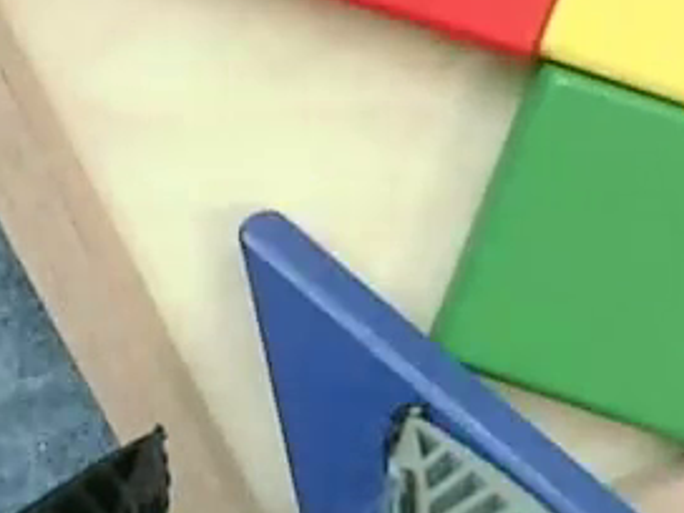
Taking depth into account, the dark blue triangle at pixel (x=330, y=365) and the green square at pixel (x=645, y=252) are 3.6 cm apart.
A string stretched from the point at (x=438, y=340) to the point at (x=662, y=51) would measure 3.9 cm.
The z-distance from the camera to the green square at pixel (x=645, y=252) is 12.8 cm.
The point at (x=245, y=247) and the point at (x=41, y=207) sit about 2.4 cm from each other.
